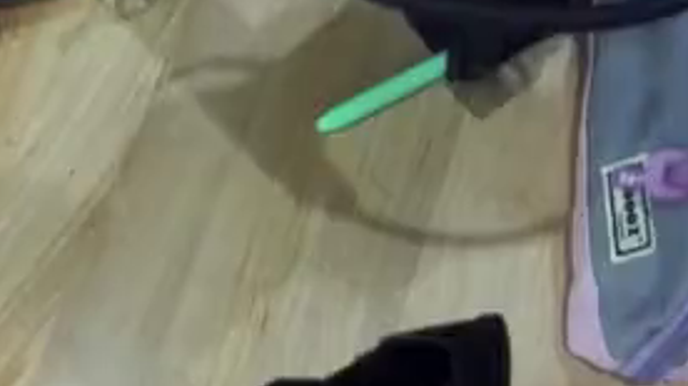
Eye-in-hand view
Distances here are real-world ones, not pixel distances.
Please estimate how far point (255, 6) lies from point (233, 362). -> 166 millimeters.
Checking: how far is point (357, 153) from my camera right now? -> 412 millimeters.
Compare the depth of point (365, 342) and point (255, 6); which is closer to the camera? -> Point (365, 342).
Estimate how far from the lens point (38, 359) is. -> 396 millimeters.
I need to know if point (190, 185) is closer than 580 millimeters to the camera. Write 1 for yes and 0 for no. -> 1
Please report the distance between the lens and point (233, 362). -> 386 millimeters.
